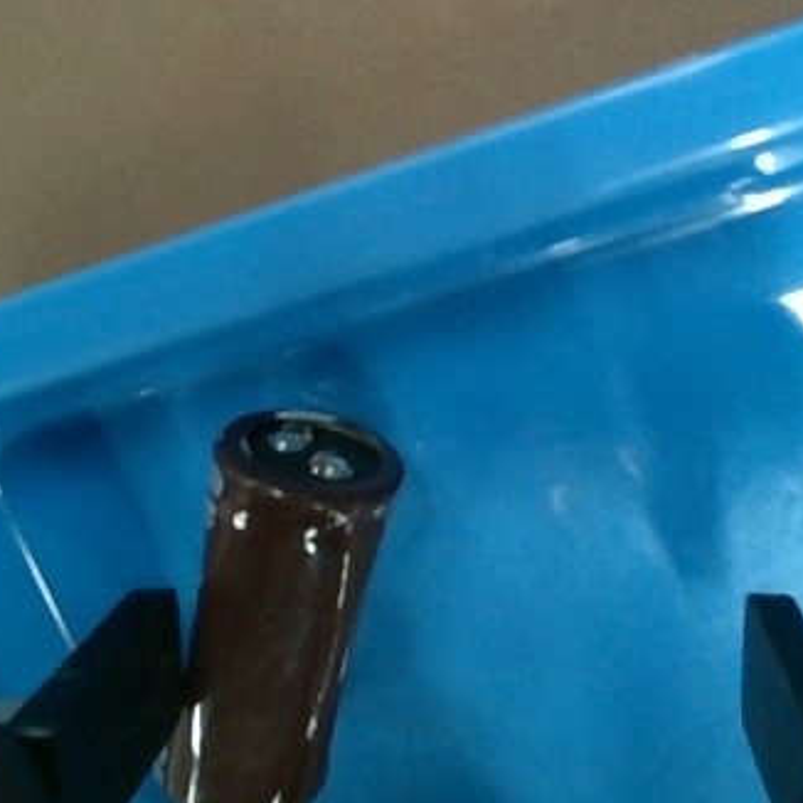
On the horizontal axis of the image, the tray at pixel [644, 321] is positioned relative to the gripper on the right.
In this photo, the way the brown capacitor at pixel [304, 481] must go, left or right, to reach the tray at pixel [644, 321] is right.
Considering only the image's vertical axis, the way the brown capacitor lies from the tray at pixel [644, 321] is down.
